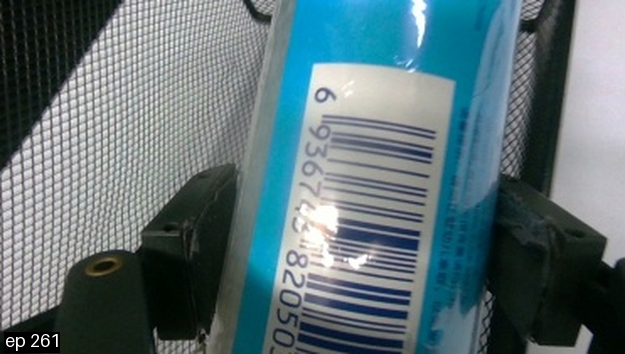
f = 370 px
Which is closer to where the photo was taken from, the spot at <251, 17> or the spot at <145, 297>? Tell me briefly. Closer: the spot at <145, 297>
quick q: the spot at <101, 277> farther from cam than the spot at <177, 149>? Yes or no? no
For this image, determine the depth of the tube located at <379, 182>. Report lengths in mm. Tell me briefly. Roughly 55 mm from the viewpoint.
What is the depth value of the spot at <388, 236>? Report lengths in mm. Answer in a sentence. The camera is 55 mm from the spot at <388, 236>.
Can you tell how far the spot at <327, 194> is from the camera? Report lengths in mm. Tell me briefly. About 56 mm.
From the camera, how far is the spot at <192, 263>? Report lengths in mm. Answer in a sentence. It's about 69 mm away.
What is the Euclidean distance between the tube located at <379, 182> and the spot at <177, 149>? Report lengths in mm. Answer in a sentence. It's about 202 mm.
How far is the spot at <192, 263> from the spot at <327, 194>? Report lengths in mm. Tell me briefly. Best guess: 31 mm.
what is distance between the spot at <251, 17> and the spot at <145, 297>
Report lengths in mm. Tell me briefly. About 221 mm.
